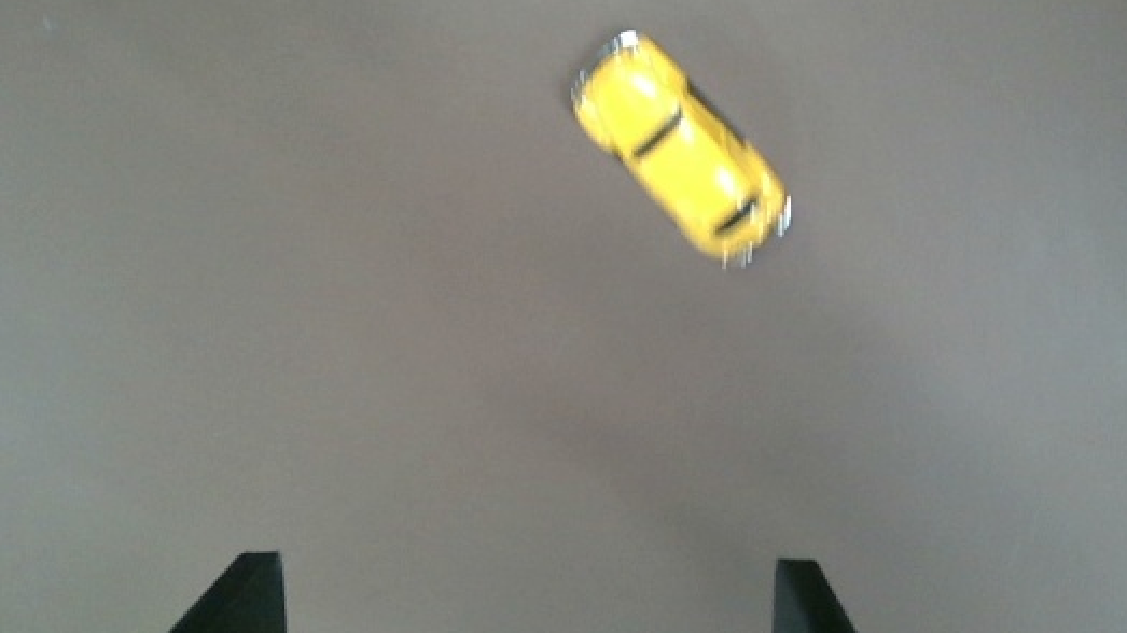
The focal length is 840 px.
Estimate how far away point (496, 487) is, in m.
0.446
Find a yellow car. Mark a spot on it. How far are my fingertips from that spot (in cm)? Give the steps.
Where the fingertips would meet: at (536, 575), depth: about 16.4 cm
Yellow car: at (636, 102), depth: about 34.7 cm
Ahead = object depth - fingertip depth = 34.7 - 16.4 = 18.3 cm
Right of the fingertips: about 3.0 cm
Down from the fingertips: about -13.1 cm
Total distance = sqrt(ahead^2 + right^2 + down^2) = sqrt(18.3^2 + 3.0^2 + (-13.1)^2) = 22.7 cm
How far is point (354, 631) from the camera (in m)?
0.482
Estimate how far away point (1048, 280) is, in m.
0.386
